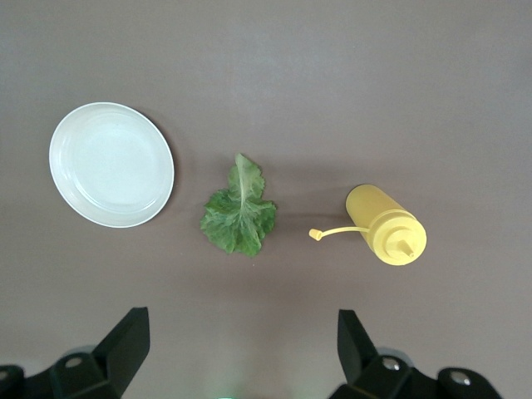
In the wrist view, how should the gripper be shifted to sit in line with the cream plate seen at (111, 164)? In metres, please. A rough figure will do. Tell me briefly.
0.24m to the left and 0.08m up, then it's aligned.

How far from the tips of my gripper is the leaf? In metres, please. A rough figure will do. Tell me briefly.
approx 0.36m

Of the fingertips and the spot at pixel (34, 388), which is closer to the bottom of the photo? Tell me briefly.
The spot at pixel (34, 388) is closer to the bottom edge than the fingertips.

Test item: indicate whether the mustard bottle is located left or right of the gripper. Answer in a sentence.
I'm going with right.

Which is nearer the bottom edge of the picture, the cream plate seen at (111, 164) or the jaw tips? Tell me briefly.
The jaw tips are nearer the bottom of the picture than the cream plate seen at (111, 164).

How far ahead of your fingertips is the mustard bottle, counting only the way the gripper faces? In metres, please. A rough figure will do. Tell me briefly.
0.19m or so.

